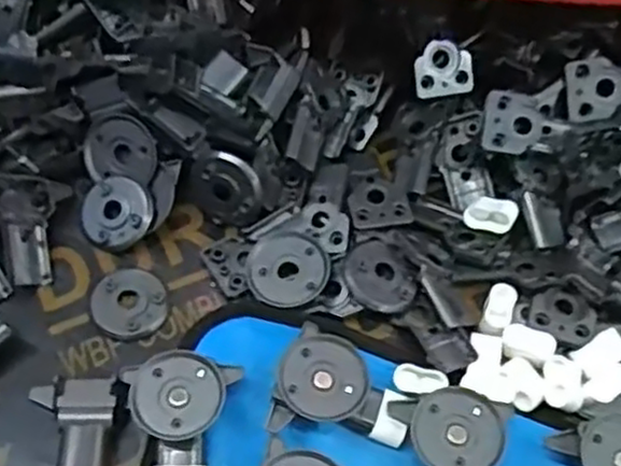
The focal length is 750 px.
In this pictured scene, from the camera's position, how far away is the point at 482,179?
1.426ft

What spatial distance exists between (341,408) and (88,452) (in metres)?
0.118

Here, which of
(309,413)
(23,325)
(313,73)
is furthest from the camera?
(313,73)

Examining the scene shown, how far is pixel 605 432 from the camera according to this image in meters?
0.342

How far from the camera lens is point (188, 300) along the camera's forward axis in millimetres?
394

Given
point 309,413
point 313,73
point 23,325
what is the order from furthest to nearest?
point 313,73 > point 23,325 > point 309,413

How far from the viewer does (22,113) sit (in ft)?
1.353

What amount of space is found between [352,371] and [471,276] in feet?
0.316

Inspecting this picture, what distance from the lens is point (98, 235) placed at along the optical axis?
0.405 metres

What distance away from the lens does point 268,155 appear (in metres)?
0.423

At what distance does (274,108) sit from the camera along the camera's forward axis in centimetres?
41.9

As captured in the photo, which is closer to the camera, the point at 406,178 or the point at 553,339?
the point at 553,339

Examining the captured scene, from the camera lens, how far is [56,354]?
37.3cm

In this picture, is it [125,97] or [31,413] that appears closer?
[31,413]

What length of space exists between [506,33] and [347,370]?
0.743 ft

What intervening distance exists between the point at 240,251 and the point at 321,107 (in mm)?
93

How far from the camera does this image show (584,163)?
41.8cm

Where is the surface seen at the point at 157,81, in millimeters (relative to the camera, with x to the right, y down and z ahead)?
(-78, -76, 390)

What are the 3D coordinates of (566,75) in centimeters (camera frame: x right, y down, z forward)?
(13.7, -8.3, 42.5)

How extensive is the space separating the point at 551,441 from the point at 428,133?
18.3 cm

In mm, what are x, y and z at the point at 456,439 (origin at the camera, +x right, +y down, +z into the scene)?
(67, 94, 336)

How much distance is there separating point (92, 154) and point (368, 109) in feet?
0.521
